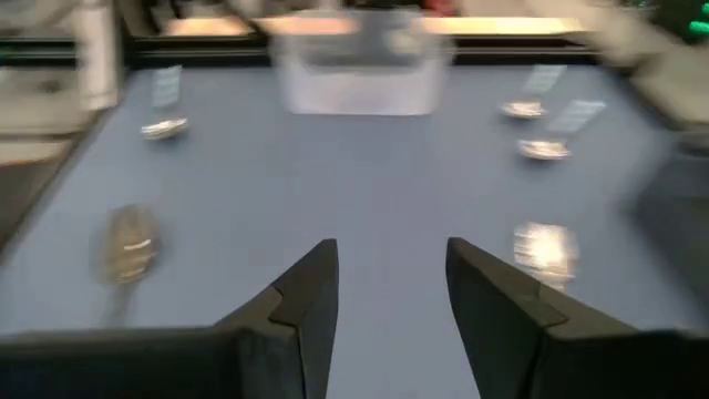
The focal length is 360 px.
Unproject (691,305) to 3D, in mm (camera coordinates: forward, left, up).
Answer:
(295, -278, -87)

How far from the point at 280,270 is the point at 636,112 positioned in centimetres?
51.2

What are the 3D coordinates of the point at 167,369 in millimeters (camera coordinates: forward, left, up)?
(36, 19, -17)

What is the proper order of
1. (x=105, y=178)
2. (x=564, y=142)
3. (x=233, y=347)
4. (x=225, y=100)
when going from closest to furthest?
(x=233, y=347)
(x=105, y=178)
(x=564, y=142)
(x=225, y=100)

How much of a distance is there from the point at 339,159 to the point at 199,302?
0.21m

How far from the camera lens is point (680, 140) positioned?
1.057ft

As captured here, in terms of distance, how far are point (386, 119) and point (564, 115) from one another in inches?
9.42

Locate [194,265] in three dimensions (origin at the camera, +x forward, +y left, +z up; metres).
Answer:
(0.314, 0.140, -0.058)

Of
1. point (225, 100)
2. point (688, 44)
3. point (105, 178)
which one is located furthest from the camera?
point (688, 44)

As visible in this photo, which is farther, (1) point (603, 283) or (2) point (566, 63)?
(2) point (566, 63)

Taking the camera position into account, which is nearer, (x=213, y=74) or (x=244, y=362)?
(x=244, y=362)

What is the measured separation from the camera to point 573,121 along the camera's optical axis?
0.47 meters

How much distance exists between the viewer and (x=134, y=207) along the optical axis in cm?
35.5

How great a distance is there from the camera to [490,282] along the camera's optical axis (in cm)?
7.8

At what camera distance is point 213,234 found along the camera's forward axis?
33.6 cm

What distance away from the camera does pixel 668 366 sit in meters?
0.04

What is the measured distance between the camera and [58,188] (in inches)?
14.67

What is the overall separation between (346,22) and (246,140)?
0.24 m

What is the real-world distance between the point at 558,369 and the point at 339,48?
0.54 metres

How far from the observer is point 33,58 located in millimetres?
531

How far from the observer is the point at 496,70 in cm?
55.5

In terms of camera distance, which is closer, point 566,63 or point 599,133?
point 599,133

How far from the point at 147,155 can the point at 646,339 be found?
1.519 ft
